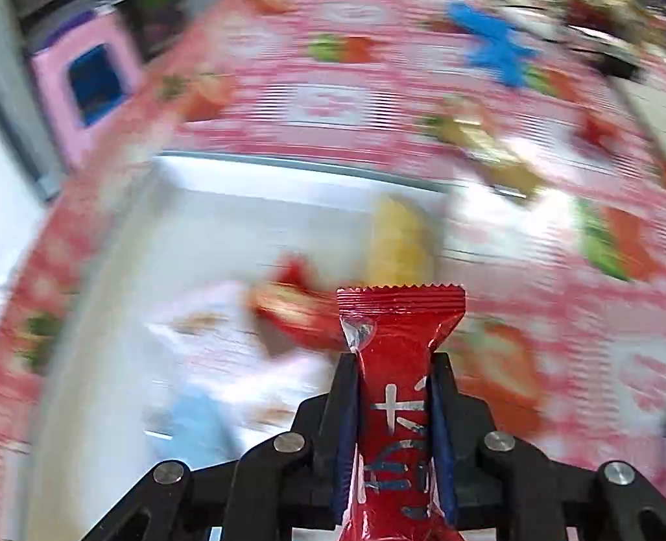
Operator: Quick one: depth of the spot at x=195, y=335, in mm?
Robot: ~202 millimeters
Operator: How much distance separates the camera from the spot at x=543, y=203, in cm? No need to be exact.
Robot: ~28 centimeters
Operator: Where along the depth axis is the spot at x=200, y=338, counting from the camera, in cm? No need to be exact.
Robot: ~20 centimeters
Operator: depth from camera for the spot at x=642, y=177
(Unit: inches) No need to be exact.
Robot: ~12 inches
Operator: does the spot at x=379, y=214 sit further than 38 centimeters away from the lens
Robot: no
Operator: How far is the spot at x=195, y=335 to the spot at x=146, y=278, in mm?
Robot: ~70 millimeters
